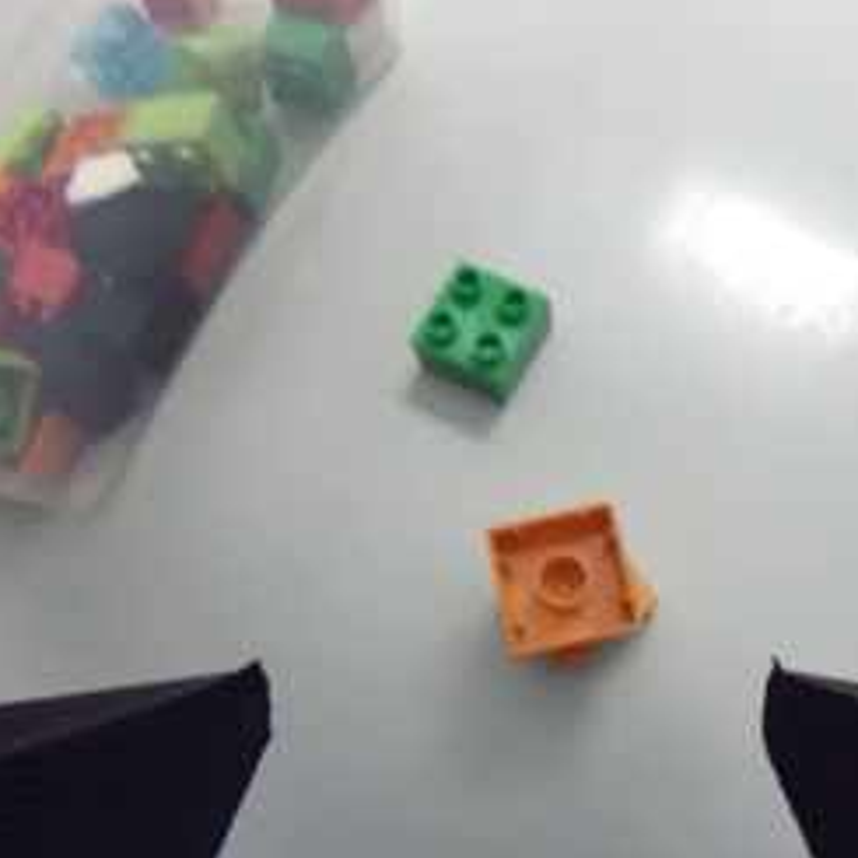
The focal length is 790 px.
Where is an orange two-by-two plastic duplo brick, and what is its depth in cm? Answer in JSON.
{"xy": [572, 590], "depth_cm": 19.0}
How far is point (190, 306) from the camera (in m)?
0.250
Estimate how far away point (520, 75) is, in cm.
28.1
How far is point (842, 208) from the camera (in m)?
0.255
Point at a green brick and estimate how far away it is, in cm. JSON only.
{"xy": [488, 320], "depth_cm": 23.3}
